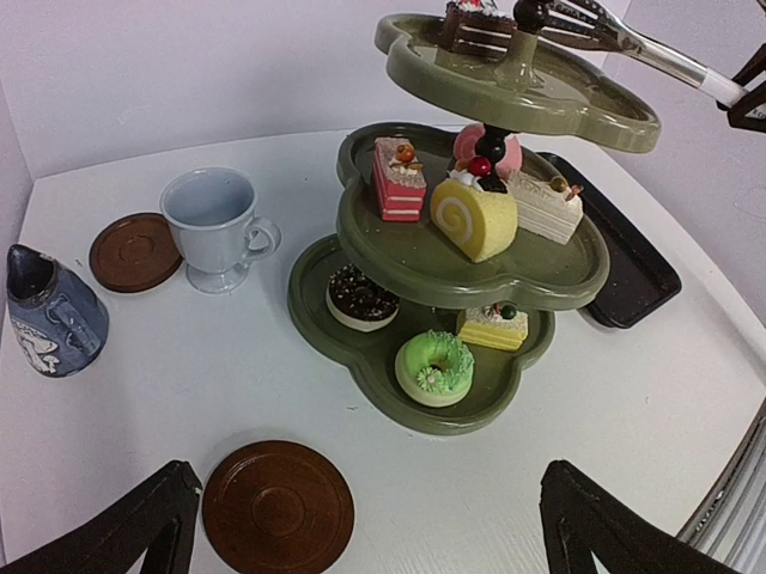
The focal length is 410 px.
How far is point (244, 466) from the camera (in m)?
0.27
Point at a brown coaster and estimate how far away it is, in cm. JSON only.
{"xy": [134, 254], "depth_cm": 38.2}
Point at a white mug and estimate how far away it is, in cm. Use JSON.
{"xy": [206, 203], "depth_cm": 35.8}
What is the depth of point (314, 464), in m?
0.28
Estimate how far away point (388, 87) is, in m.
0.62
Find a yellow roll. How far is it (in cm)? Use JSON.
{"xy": [480, 220], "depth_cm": 25.0}
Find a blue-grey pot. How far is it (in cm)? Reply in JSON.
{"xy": [60, 319], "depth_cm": 25.3}
